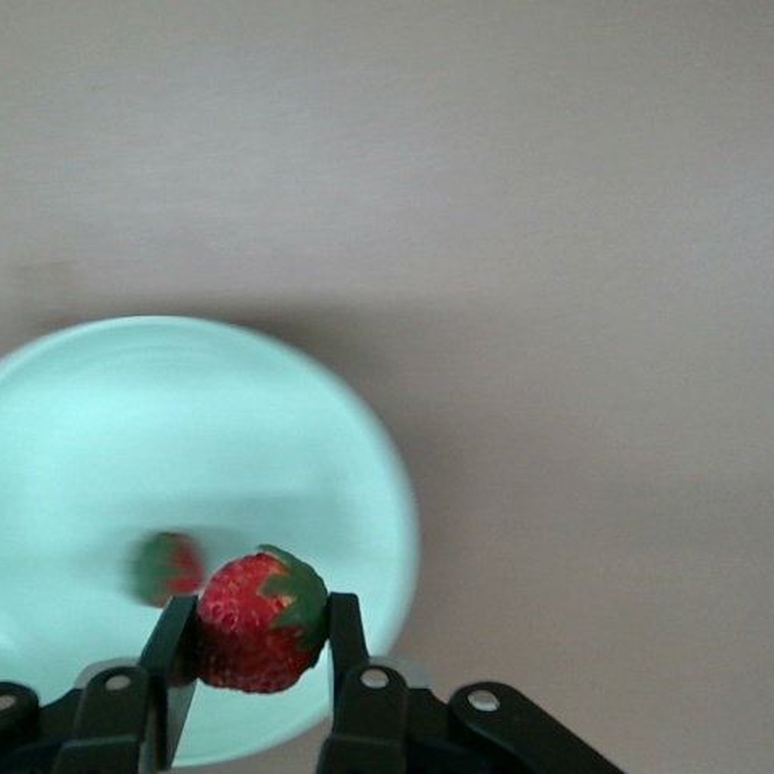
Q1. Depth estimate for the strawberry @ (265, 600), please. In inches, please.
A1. approx. 5.6 in

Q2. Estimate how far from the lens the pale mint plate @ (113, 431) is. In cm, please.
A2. approx. 25.5 cm

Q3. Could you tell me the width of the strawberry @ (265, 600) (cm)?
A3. approx. 2.9 cm

